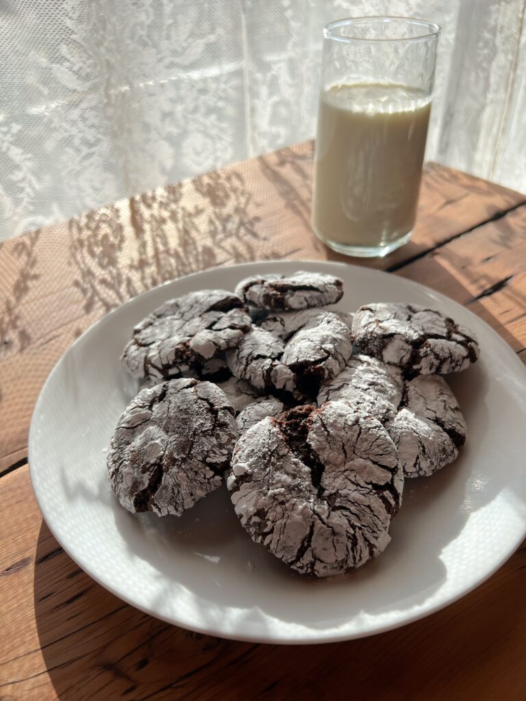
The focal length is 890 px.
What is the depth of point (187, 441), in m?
0.352
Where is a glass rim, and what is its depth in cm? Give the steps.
Location: (379, 19)
Opposite edges: (323, 30), (440, 29)
Apparent size = √((440 − 323)² + (30 − 29)²) = 117 px
True size ≈ 6.2 cm
Distance = focal length × true size ÷ apparent size = 890 × 6.2 ÷ 117 = 47.2 cm
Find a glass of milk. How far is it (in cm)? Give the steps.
Location: (371, 133)
Opposite edges: (356, 255), (385, 17)
Apparent size = √((385 − 356)² + (255 − 17)²) = 240 px
True size ≈ 12.7 cm
Distance = focal length × true size ÷ apparent size = 890 × 12.7 ÷ 240 = 47.1 cm
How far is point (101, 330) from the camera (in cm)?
42.1
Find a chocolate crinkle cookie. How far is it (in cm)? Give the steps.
Location: (318, 487)
Opposite edges: (244, 434), (389, 539)
Apparent size = √((389 − 244)² + (539 − 434)²) = 179 px
True size ≈ 6.7 cm
Distance = focal length × true size ÷ apparent size = 890 × 6.7 ÷ 179 = 33.3 cm
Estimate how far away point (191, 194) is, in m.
0.580
